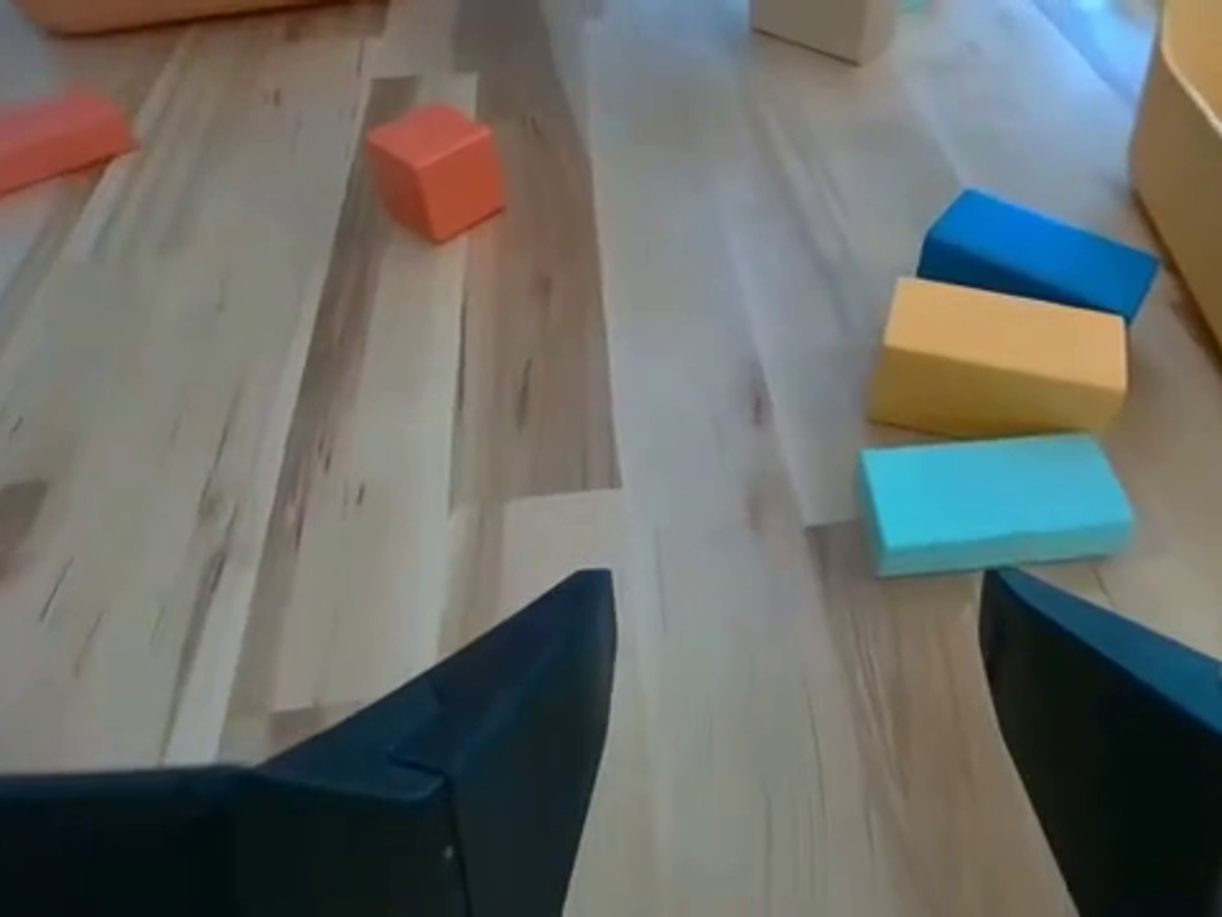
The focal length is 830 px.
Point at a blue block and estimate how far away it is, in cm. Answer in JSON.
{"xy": [1004, 500], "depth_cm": 19.5}
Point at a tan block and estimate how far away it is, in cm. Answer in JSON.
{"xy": [1004, 365], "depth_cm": 20.4}
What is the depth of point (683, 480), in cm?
21.7
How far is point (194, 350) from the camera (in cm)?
24.3
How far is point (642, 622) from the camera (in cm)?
19.1
